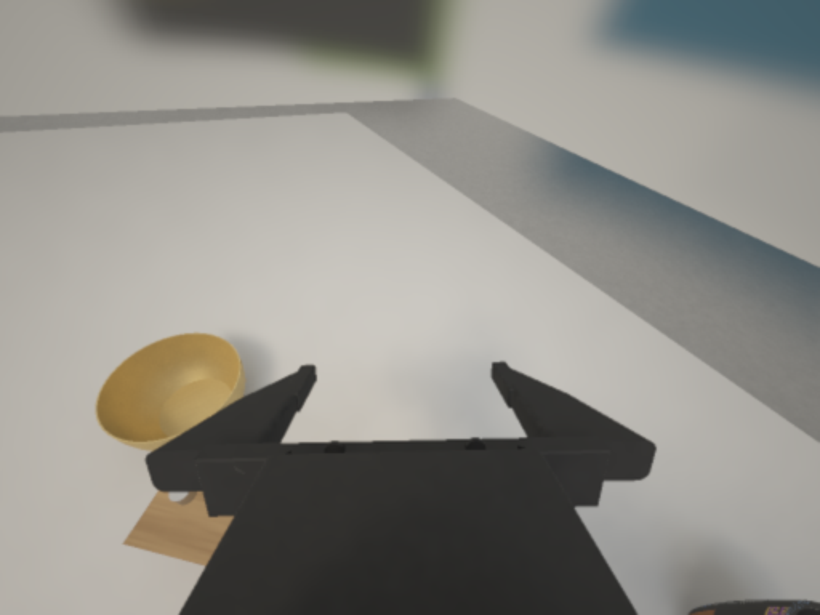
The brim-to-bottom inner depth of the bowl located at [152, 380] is 2.4 inches.
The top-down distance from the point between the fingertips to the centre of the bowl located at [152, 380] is 8.7 inches.
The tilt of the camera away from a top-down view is 43 degrees.
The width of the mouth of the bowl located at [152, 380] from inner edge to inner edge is 4.5 inches.
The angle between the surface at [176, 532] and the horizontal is 0 degrees.
